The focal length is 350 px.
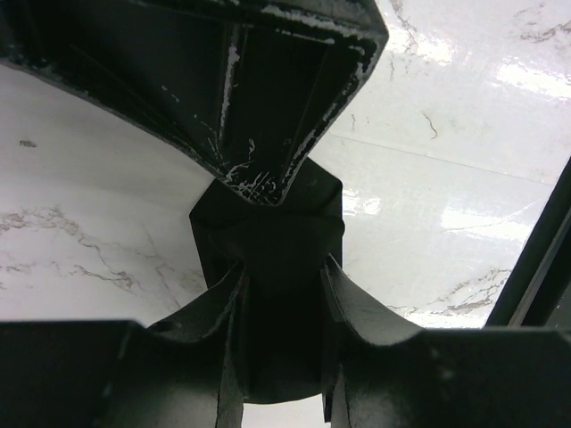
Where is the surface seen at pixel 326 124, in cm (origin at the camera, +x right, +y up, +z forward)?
(0.8, 2.2, 8.4)

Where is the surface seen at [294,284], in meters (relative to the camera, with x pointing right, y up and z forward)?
(0.002, -0.025, 0.128)

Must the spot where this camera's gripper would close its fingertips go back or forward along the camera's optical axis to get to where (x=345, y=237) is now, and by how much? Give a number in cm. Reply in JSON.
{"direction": "forward", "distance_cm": 1.9}

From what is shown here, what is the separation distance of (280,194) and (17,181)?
0.344 ft

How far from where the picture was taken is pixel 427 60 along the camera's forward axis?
14.3 cm

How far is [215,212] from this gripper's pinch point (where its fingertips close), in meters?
0.036

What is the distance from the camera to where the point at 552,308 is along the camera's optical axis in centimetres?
20.7

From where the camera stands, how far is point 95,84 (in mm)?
74

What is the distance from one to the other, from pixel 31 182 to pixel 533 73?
0.215 meters

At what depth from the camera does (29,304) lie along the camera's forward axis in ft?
0.508

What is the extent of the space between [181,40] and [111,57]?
0.054ft

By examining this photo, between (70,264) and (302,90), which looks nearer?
(302,90)

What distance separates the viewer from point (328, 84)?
73mm

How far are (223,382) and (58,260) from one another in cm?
12.4

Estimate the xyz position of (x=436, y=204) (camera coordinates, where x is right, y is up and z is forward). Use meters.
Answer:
(0.071, 0.005, 0.169)

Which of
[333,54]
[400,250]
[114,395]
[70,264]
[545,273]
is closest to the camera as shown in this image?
[114,395]

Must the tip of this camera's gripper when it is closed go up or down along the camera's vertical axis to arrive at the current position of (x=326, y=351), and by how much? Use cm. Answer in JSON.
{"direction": "down", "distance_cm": 1.8}

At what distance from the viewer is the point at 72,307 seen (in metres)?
0.158

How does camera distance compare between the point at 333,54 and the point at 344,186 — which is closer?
the point at 333,54

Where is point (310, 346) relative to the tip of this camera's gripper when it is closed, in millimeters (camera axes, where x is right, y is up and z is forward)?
(9, -31, -18)

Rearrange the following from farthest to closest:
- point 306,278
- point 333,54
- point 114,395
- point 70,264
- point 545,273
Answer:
point 545,273 → point 70,264 → point 306,278 → point 333,54 → point 114,395

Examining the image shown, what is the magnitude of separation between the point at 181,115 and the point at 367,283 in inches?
5.07

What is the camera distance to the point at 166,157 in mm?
141

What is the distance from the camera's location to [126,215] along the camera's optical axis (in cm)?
14.7

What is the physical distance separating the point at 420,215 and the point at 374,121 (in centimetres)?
5.3

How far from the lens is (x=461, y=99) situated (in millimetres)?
152

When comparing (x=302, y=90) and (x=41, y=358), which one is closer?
(x=41, y=358)
